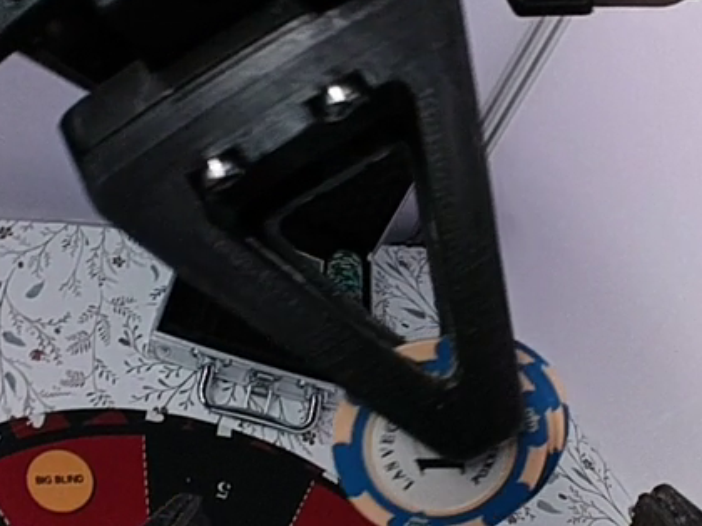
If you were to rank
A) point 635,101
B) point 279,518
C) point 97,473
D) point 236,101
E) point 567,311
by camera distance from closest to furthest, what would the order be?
point 236,101 → point 97,473 → point 279,518 → point 635,101 → point 567,311

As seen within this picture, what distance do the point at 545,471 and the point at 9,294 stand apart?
49.1 cm

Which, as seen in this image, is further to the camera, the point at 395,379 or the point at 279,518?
the point at 279,518

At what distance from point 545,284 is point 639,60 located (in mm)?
295

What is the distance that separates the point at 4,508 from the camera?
0.315 metres

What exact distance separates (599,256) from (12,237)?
62.9 cm

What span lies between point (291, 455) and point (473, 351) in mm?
394

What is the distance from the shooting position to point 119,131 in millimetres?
80

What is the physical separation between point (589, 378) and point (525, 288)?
0.480 feet

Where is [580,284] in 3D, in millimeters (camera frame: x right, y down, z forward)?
(268, 27, 628)

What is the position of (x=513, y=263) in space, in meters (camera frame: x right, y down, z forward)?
(0.211, 0.001, 0.719)

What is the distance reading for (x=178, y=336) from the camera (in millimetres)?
459

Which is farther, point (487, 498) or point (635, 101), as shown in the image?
point (635, 101)

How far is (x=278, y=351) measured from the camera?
493 mm

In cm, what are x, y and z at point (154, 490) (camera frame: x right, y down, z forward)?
(-14.5, 16.5, 37.8)

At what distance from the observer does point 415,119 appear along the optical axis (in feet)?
0.282

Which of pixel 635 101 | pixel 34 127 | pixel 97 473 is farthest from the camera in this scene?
pixel 635 101

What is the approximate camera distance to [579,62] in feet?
2.082

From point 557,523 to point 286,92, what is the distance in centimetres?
53.6

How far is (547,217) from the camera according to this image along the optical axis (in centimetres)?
67.5

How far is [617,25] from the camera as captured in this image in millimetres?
584

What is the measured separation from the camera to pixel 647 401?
0.543m

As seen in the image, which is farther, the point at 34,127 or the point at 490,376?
the point at 34,127
